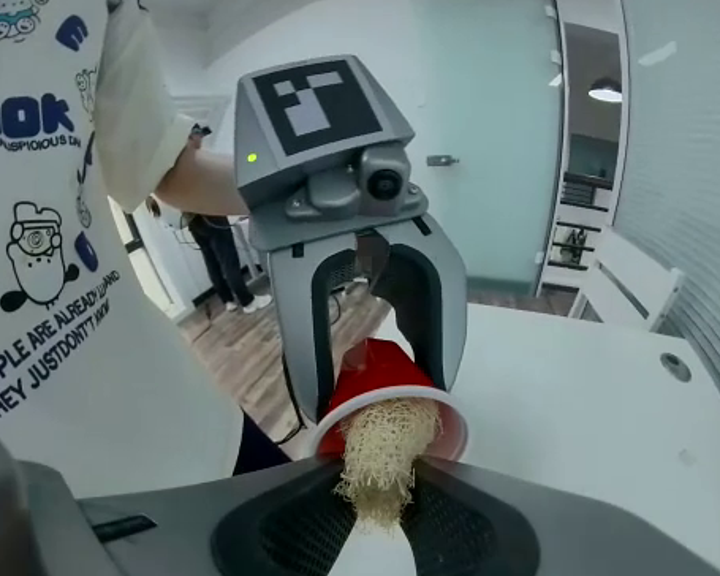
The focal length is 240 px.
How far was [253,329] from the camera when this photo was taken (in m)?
1.752

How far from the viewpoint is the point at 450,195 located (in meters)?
1.610

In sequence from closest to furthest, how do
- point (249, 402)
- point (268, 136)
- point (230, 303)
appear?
1. point (268, 136)
2. point (249, 402)
3. point (230, 303)

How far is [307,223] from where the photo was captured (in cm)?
13.0

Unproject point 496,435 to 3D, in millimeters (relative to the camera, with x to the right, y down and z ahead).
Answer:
(138, 147, 188)

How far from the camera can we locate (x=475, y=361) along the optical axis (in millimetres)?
283

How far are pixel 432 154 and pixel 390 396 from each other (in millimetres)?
1802

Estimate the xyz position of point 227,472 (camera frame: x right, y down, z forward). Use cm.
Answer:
(-13.9, 17.6, 18.0)

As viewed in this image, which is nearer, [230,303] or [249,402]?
[249,402]

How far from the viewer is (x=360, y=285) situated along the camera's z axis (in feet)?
7.310

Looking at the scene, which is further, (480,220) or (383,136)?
(480,220)

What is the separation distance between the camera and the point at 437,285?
132 mm

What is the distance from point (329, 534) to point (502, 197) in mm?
1851

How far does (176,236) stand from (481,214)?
2.772 m

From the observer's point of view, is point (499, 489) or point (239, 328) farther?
point (239, 328)

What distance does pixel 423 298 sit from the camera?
14.0 cm

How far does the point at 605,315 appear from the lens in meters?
0.468

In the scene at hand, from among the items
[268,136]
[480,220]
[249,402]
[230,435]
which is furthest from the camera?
[480,220]

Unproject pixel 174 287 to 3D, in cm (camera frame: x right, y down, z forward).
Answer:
(-192.4, -7.1, 220.0)

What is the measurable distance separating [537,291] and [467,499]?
208.1 cm

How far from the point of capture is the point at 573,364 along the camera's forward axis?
0.239m

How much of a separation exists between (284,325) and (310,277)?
0.028 metres

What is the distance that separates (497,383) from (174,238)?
2.881 meters
